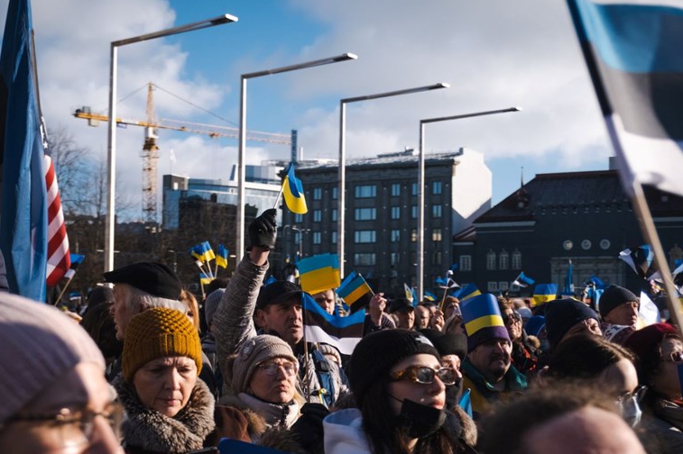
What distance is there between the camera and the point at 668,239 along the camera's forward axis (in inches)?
2987

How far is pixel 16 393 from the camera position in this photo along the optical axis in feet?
6.15

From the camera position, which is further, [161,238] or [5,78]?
[161,238]

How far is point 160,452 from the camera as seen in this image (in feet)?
12.0

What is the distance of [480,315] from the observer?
299 inches

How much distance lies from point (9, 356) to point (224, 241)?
75350 mm

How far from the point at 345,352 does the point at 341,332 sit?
18.2 inches

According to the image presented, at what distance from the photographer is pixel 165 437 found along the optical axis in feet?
12.1

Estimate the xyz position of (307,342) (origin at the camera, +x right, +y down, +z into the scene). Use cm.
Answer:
(-26, 87, 686)

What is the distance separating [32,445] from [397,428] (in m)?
1.90

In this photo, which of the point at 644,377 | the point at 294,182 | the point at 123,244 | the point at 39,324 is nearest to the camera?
the point at 39,324

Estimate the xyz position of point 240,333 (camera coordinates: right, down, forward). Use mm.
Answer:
(-634, 671, 5736)

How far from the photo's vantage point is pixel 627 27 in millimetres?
2538

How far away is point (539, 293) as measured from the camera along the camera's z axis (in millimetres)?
25526

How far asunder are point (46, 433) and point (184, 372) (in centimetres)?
211

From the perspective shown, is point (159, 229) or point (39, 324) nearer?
point (39, 324)

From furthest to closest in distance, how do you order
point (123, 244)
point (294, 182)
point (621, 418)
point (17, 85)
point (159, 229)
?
1. point (159, 229)
2. point (123, 244)
3. point (294, 182)
4. point (17, 85)
5. point (621, 418)

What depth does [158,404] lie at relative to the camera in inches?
153

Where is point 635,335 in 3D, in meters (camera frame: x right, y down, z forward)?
(1.67, 0.62, 5.24)

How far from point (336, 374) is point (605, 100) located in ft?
15.2

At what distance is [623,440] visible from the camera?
234 centimetres

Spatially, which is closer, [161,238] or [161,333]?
[161,333]

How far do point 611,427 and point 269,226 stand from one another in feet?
12.4
